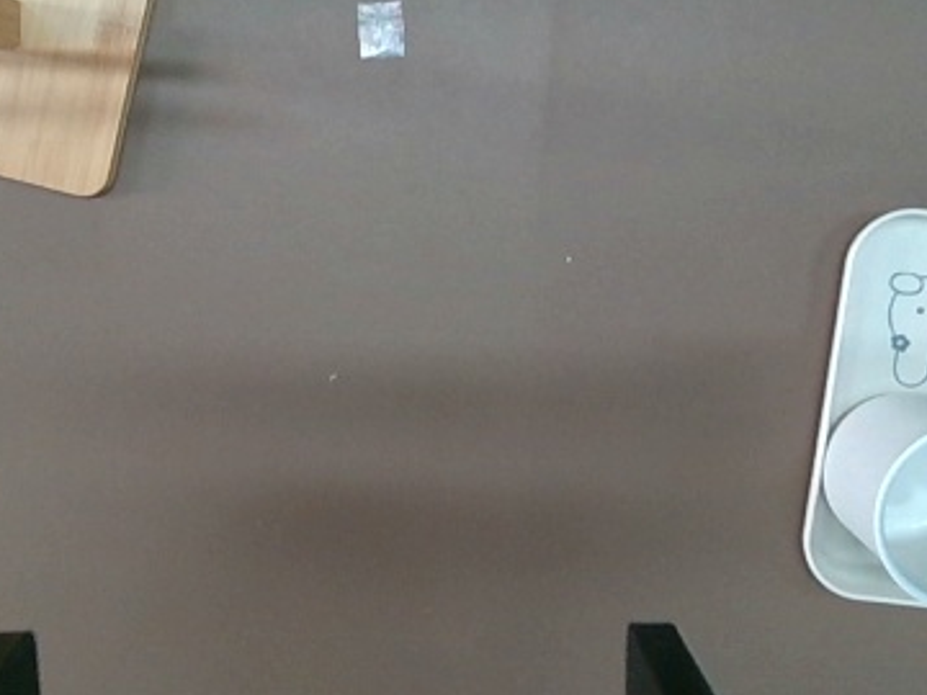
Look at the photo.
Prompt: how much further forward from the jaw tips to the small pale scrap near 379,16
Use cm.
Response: 39.2 cm

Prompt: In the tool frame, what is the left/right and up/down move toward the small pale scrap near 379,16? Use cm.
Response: left by 0.3 cm; up by 16.8 cm

